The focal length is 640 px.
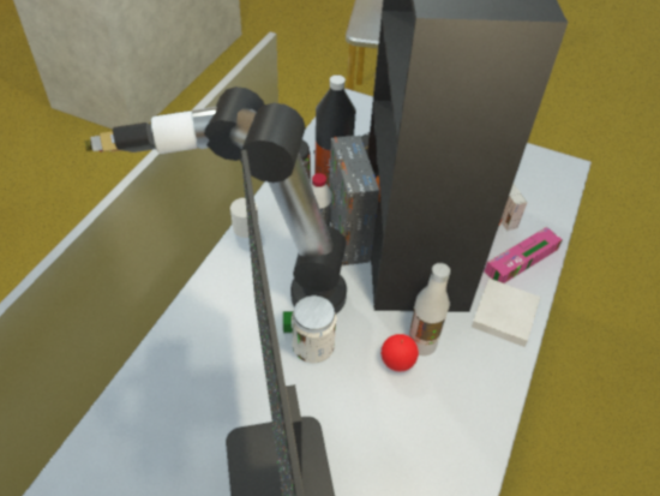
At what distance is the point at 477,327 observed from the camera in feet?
4.271

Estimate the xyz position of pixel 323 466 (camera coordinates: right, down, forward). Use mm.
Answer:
(-11, 372, 1102)

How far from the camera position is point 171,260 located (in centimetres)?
169.5

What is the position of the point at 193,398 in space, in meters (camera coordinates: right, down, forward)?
(-0.251, 0.276, 1.188)

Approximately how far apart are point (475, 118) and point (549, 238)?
0.570 meters

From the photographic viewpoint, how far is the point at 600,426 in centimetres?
183.7

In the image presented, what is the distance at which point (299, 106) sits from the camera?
2.758 meters

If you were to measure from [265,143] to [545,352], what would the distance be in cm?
135.0

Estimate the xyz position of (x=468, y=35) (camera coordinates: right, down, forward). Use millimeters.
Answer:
(184, -282, 852)

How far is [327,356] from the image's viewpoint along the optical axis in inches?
48.64

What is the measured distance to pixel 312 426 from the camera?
3.767 feet

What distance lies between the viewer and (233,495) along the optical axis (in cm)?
106.6

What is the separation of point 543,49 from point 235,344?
768 mm

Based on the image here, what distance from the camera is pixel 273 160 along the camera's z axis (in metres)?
1.013

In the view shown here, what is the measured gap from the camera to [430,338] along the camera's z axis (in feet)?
3.984
